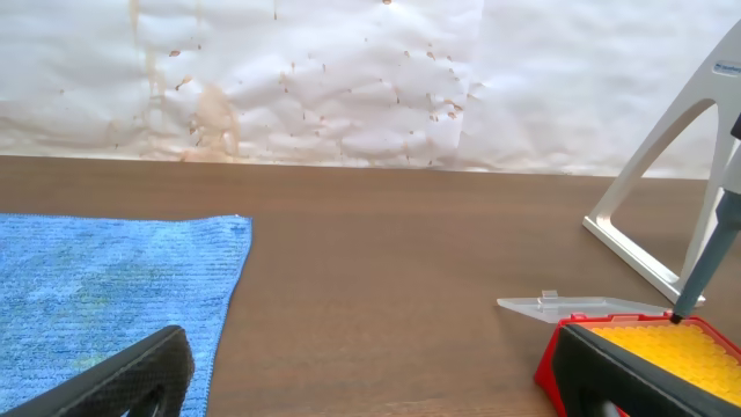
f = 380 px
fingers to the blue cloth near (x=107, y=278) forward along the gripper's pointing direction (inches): 7.6
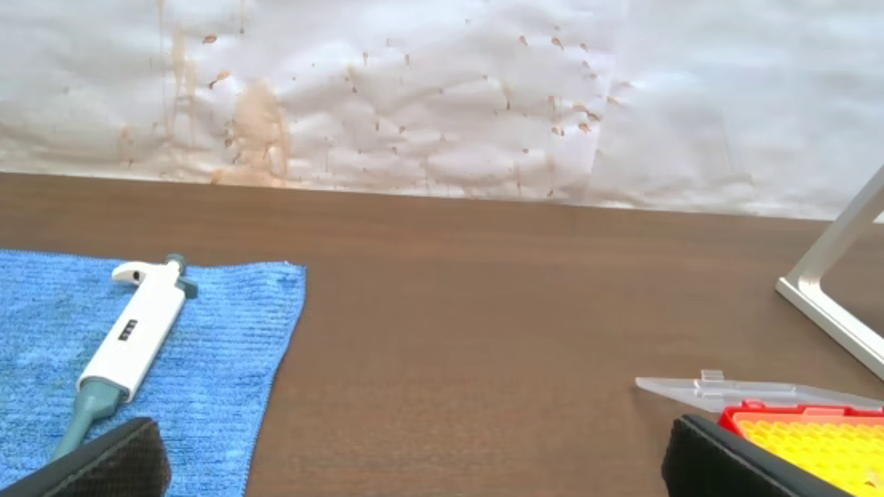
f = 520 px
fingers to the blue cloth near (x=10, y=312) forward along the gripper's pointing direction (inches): 8.9
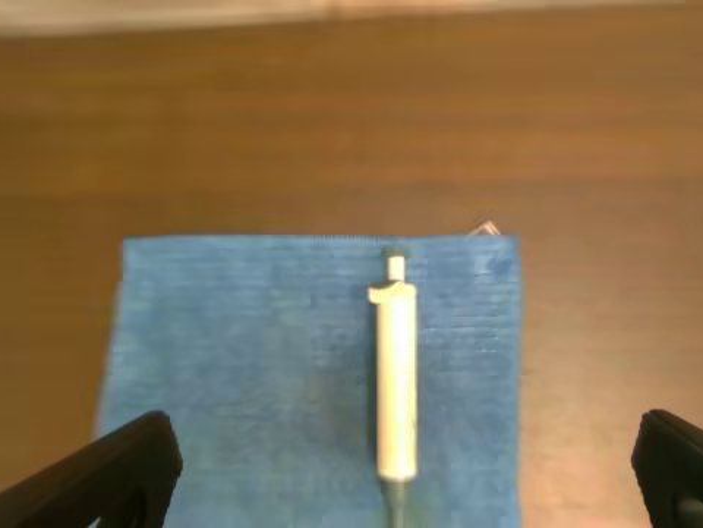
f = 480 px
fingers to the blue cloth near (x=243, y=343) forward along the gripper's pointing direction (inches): 7.6
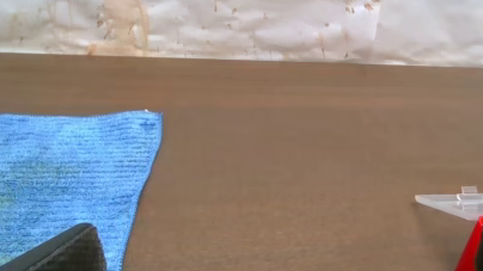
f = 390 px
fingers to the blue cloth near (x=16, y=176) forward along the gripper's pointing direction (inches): 7.6
